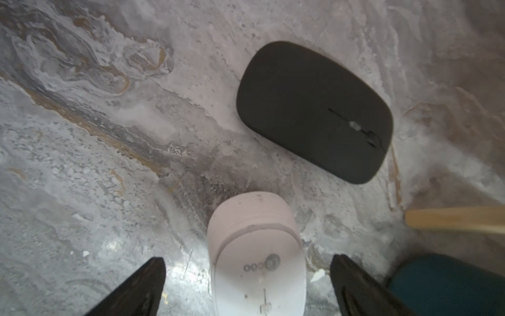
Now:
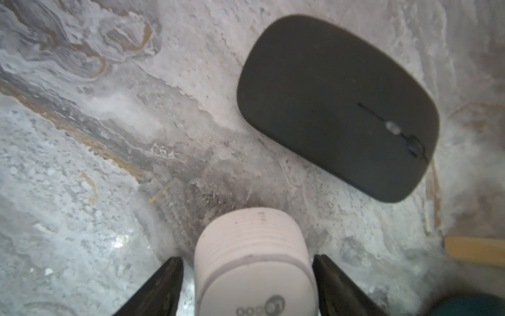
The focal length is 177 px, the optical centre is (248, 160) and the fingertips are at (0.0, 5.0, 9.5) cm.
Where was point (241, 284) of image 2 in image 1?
[246, 247]
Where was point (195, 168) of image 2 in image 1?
[204, 163]
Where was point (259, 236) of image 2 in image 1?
[258, 211]
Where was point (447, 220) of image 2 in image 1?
[406, 198]
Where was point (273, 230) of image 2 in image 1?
[268, 207]
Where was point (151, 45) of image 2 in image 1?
[166, 65]
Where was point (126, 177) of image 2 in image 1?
[148, 173]
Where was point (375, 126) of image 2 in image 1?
[342, 125]
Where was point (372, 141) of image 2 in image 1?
[340, 136]
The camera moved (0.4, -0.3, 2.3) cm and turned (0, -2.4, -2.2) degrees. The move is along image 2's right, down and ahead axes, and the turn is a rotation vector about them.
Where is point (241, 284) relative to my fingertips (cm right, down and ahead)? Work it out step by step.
In image 1: (246, 247)
Lens distortion: small
With the camera's turn undone = (246, 247) rotated by (0, 2.4, 2.2) degrees = (250, 247)
Disparity in y = 247 - 284 = -37 px
Pixels from centre = 247 - 160 = 87 px
Depth = (focal length × move down - pixels from centre × move ahead) / disparity = (177 × (-0.3) - 87 × 2.3) / (-37) = (-53.1 - 200.1) / (-37) = -253.2 / (-37) = 6.8 cm
Right of the camera ≈ -0.3 cm
Down from the camera ≈ 4.5 cm
Offset = (right, down, depth) - fingertips = (-0.3, 4.5, 6.8) - (0.0, 5.0, 9.5) = (-0.3, -0.5, -2.7) cm
Would closing now pinch that exact spot? maybe
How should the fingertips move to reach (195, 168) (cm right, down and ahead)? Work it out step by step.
In image 1: (204, 163)
Lens distortion: small
With the camera's turn undone = (204, 163) rotated by (0, 2.4, 2.2) degrees = (212, 161)
Disparity in x = 212 - 195 = 17 px
Pixels from centre = 212 - 248 = -36 px
Depth = (focal length × move right - pixels from centre × move ahead) / disparity = (177 × 0.4 - (-36) × 2.3) / 17 = (70.8 - (-82.8)) / 17 = 153.6 / 17 = 9.0 cm
Right of the camera = (x - centre x) × depth / focal length = (195 - 248) × 9.0 / 177 = -2.7 cm
Down from the camera = (y - centre y) × depth / focal length = (168 - 160) × 9.0 / 177 = 0.4 cm
Offset = (right, down, depth) - fingertips = (-2.7, 0.4, 9.0) - (0.0, 5.0, 9.5) = (-2.7, -4.6, -0.5) cm
Would closing now pinch that exact spot? no
